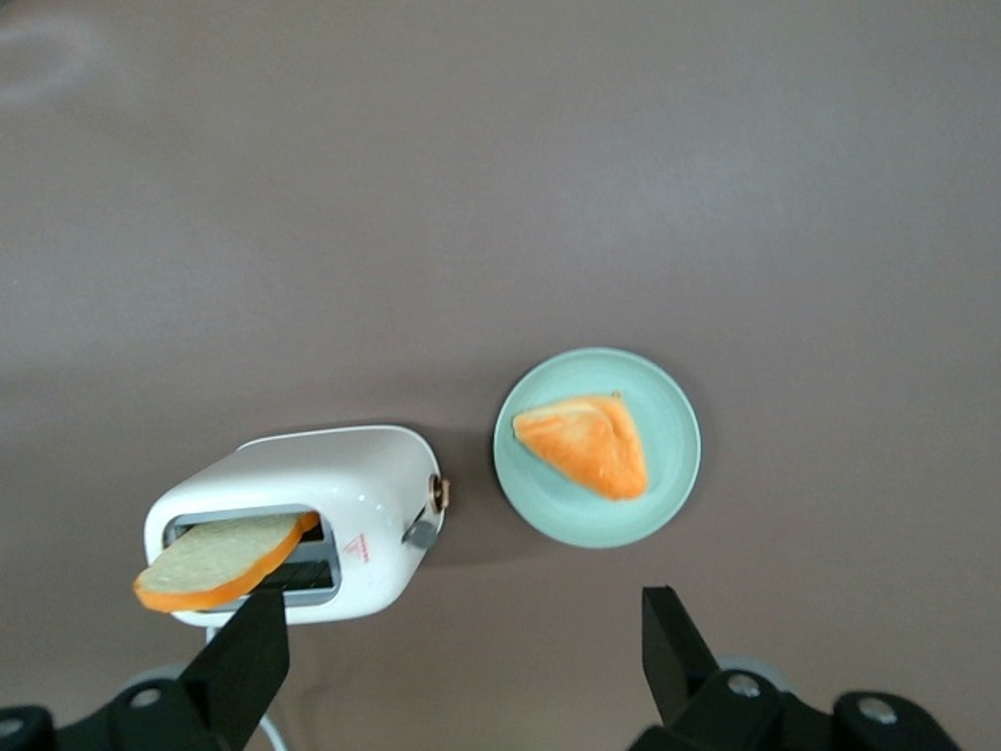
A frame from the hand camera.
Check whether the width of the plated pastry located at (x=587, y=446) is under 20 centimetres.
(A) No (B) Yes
B
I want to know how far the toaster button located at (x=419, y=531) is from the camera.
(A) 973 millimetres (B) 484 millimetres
B
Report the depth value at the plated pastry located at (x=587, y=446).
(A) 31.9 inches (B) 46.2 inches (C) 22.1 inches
C
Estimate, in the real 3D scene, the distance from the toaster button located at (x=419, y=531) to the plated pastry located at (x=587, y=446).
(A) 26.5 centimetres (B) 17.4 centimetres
B
